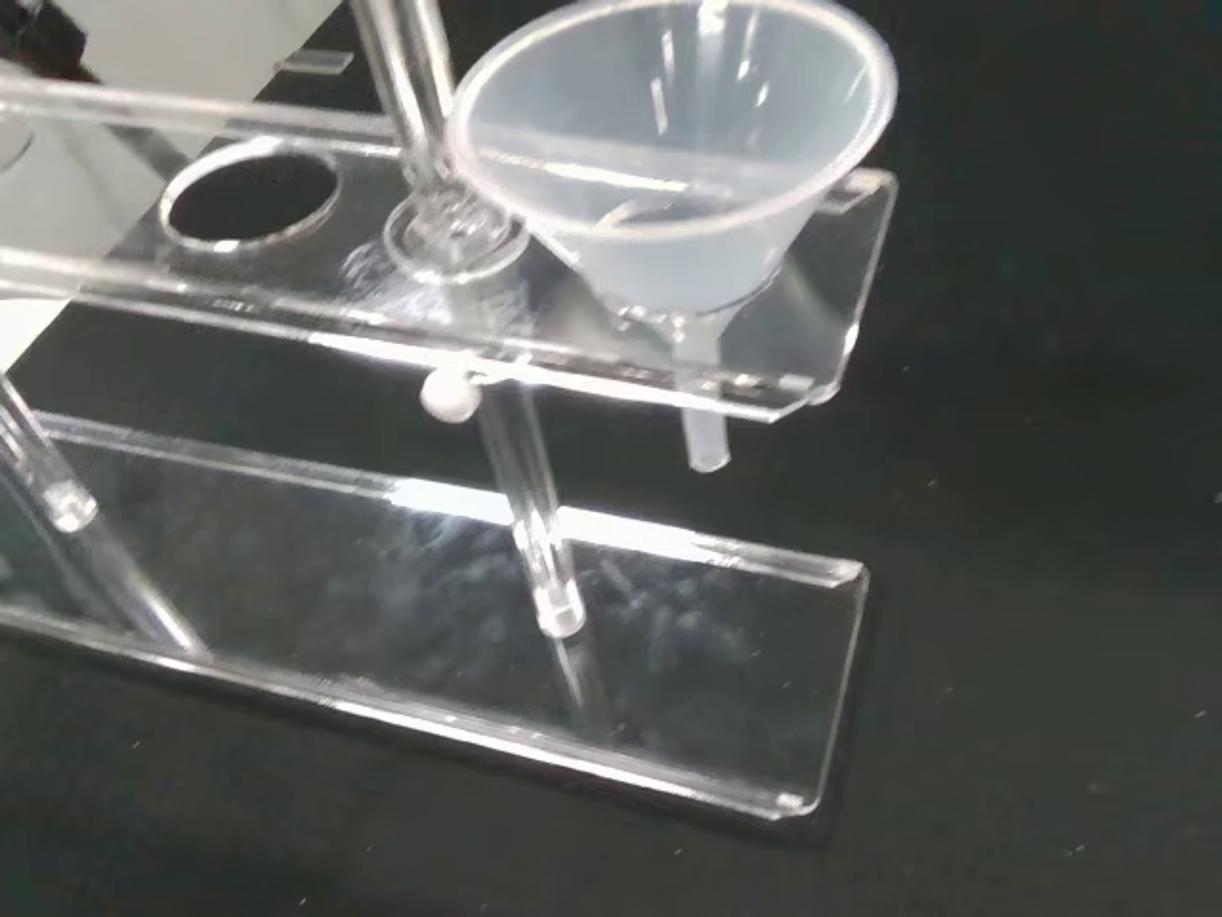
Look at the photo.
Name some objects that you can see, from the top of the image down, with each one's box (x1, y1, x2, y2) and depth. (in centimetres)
1. clear plastic funnel: [449, 0, 895, 317], 26.3 cm
2. clear acrylic rack: [0, 0, 895, 820], 40.8 cm

